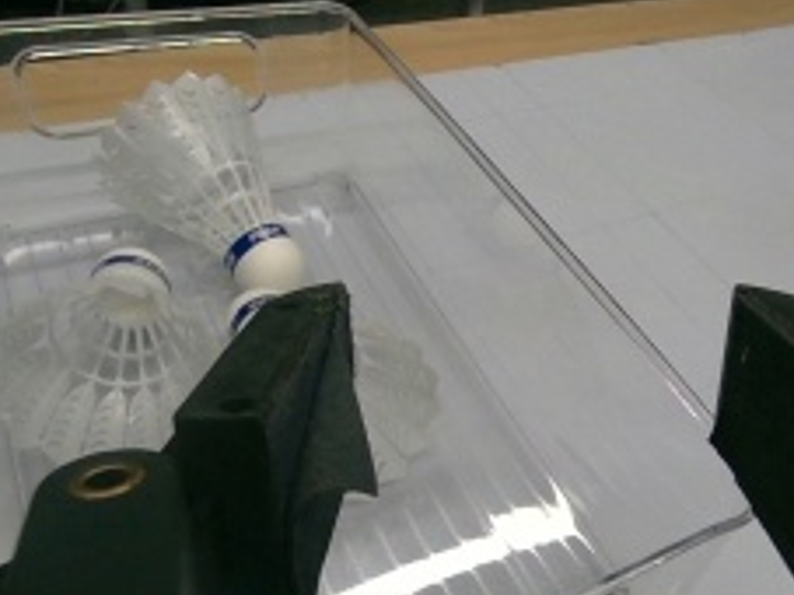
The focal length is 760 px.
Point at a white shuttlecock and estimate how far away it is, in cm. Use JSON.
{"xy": [176, 141], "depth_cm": 26.7}
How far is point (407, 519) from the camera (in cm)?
23.7
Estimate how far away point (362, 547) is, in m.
0.229
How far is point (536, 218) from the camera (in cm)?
22.2
